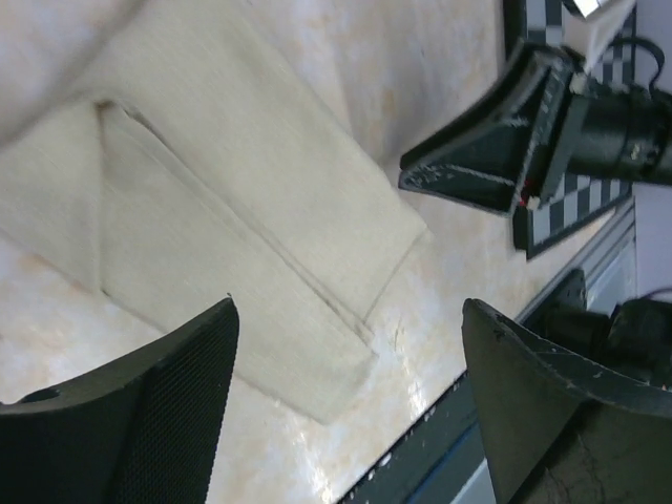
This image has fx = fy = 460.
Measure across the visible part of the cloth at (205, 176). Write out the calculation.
True size ≈ 24.4 cm
Opposite edges: (71, 85), (379, 295)
Size in the image = √((379 − 71)² + (295 − 85)²) = 373 px
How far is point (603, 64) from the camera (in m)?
0.55
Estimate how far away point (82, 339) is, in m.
0.23
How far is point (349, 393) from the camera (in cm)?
35.7
